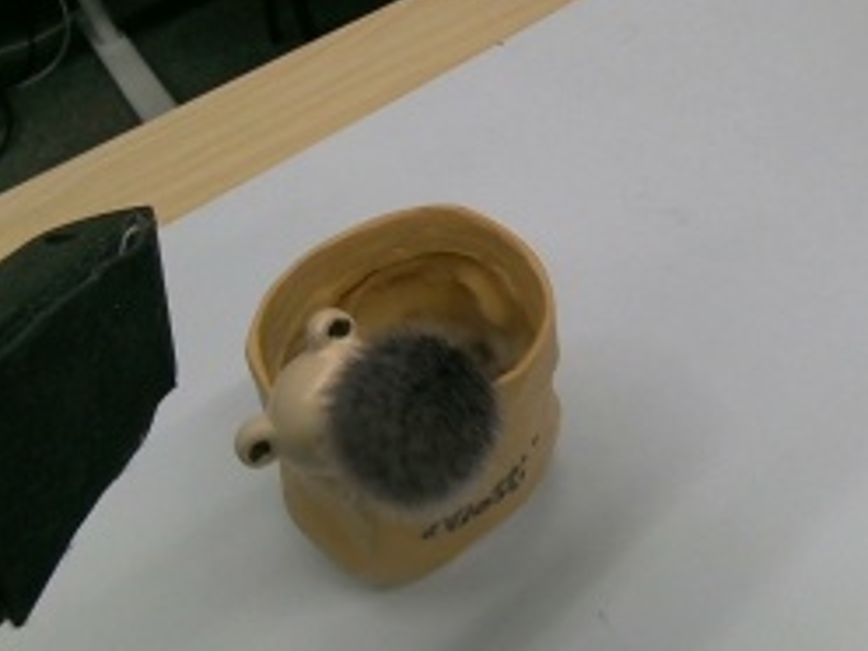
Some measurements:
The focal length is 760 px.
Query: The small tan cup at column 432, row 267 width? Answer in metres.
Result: 0.094 metres.
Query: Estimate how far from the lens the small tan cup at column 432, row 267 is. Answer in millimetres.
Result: 225 millimetres.
